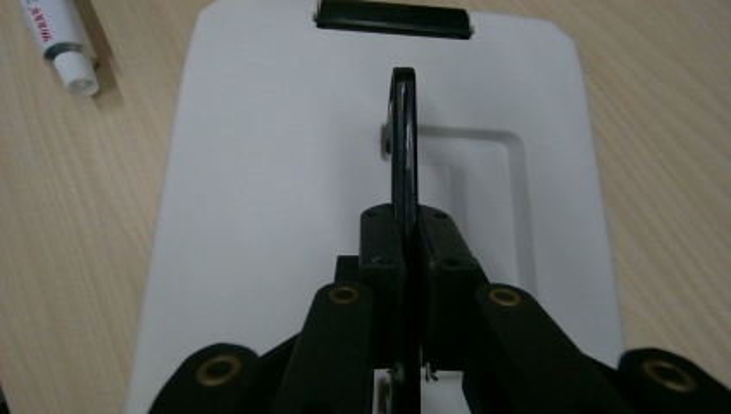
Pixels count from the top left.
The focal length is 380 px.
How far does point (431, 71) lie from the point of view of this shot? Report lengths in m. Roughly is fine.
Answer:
0.16 metres
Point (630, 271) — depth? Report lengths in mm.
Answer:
179 millimetres
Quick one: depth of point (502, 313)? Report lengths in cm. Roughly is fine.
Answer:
6 centimetres
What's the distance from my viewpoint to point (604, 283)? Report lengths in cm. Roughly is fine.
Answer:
15 centimetres
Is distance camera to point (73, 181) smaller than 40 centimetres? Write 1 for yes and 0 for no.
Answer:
1
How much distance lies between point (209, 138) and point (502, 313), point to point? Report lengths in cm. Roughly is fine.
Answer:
14 centimetres
